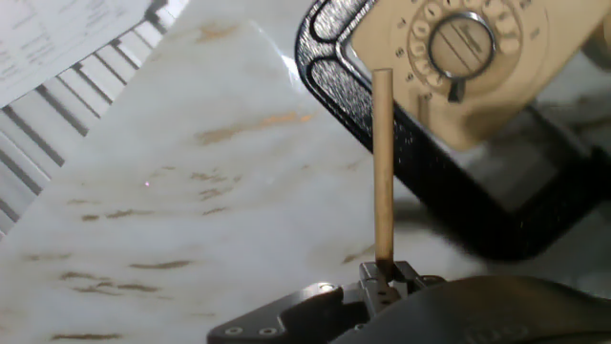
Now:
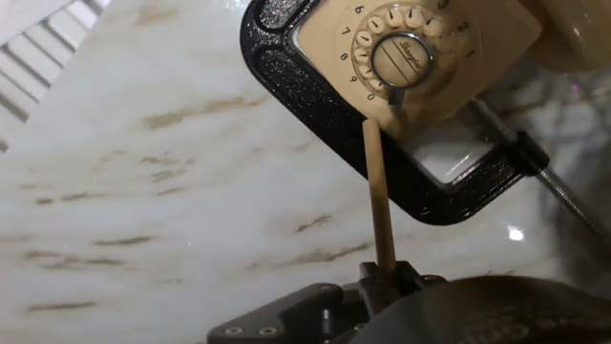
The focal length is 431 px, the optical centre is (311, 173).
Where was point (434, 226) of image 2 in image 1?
[498, 264]
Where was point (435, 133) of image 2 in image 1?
[498, 151]
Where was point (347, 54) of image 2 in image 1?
[402, 50]
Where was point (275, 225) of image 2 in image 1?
[320, 254]
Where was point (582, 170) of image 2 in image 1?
out of view
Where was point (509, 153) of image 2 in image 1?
[582, 173]
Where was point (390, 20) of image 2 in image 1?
[447, 5]
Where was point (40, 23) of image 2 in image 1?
[110, 43]
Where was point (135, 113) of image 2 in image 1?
[188, 127]
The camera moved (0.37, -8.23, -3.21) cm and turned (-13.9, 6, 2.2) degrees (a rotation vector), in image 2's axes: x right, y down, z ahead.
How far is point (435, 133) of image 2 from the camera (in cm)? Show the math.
Match in image 1: (498, 151)
Lens distortion: small
With the camera's turn undone = (498, 151) rotated by (13.9, -6, -2.2) degrees = (450, 39)
Shift in y = 39 - 133 = -94 px
Pixels from centre = 39 - 173 = -134 px
Depth = (focal length * move down - pixels from centre * move ahead) / shift = (431 * (-8.23) - (-134) * (-3.21)) / (-94) = (-3547.13 - 430.14) / (-94) = -3977.27 / (-94) = 42.3 cm
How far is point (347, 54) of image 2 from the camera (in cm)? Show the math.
Match in image 1: (402, 50)
Lens distortion: small
With the camera's turn undone = (402, 50) rotated by (13.9, -6, -2.2) degrees = (355, -74)
Shift in y = -74 - 54 = -128 px
Pixels from centre = -74 - 173 = -247 px
Depth = (focal length * move down - pixels from centre * move ahead) / shift = (431 * (-8.23) - (-247) * (-3.21)) / (-128) = (-3547.13 - 792.87) / (-128) = -4340 / (-128) = 33.9 cm
